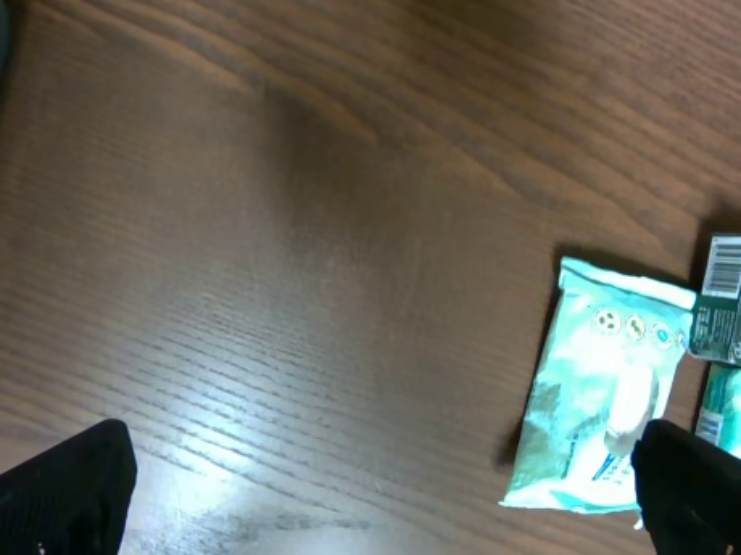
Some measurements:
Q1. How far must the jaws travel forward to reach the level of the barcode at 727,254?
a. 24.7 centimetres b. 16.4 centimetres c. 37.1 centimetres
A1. b

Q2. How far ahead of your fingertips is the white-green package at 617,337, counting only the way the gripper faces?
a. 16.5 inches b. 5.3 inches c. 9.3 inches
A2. b

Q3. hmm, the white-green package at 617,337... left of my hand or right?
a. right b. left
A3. a

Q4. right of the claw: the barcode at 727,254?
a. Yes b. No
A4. a

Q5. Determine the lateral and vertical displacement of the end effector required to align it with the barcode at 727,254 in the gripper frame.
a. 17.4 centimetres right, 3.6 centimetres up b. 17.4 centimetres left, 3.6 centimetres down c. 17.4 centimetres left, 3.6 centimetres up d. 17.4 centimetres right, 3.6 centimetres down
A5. d

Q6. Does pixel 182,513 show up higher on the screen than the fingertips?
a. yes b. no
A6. b

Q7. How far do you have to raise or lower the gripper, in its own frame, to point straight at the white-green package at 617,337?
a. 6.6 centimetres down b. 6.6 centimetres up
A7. a

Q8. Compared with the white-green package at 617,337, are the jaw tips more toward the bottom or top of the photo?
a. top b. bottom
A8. b

